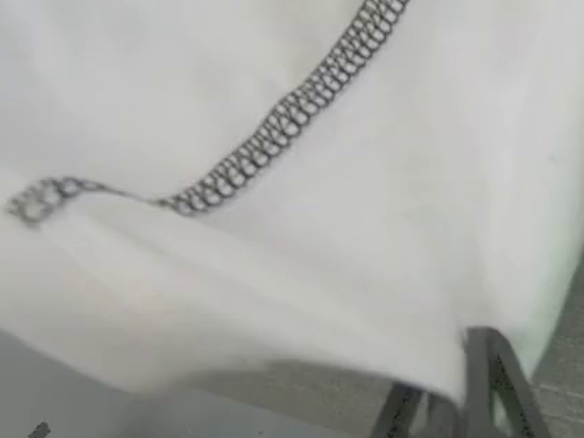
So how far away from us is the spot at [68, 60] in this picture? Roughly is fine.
roughly 161 mm
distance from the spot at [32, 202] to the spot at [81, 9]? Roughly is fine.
roughly 43 mm
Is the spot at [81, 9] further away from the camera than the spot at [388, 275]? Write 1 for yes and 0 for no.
1
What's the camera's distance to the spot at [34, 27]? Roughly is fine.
roughly 165 mm
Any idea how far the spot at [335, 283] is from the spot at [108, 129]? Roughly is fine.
roughly 63 mm
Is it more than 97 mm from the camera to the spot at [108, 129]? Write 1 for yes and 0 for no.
1
